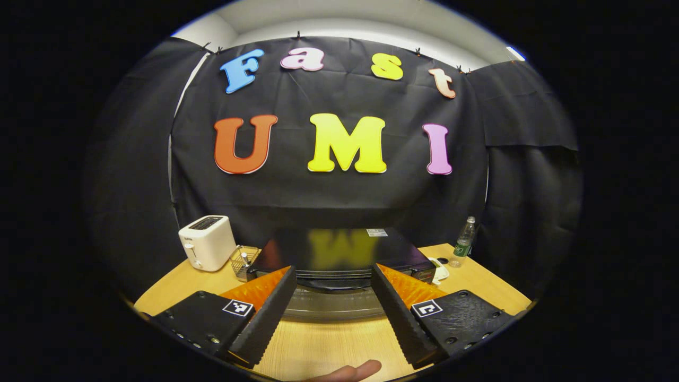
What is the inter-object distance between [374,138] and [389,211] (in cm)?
38.8

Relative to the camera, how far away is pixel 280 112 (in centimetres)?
65.7

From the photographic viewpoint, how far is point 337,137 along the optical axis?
27.73 inches

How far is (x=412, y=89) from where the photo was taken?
0.685 meters

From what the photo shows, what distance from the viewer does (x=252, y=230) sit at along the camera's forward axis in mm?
706

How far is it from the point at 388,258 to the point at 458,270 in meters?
0.428

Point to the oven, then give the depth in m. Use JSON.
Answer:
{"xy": [339, 254], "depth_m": 0.306}

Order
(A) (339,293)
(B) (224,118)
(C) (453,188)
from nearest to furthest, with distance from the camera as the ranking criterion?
1. (A) (339,293)
2. (B) (224,118)
3. (C) (453,188)

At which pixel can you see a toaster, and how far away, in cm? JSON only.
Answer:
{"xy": [207, 243], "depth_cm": 38.4}

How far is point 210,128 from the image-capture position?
1.964ft

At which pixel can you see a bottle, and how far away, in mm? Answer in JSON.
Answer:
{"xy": [463, 248], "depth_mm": 451}

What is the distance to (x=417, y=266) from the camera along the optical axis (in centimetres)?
25.3

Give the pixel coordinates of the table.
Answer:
(329,350)

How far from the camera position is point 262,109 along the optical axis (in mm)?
641

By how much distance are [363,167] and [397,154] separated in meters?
0.183

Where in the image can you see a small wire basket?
(241, 260)

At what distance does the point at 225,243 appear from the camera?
1.635 ft

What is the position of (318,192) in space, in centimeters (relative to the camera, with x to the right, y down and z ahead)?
(-8.0, -1.0, 71.9)

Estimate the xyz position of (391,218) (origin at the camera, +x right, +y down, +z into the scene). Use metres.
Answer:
(0.257, 0.129, 0.769)

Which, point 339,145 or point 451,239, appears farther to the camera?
point 451,239

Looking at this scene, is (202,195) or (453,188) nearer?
(202,195)

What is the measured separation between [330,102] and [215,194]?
73.6 cm
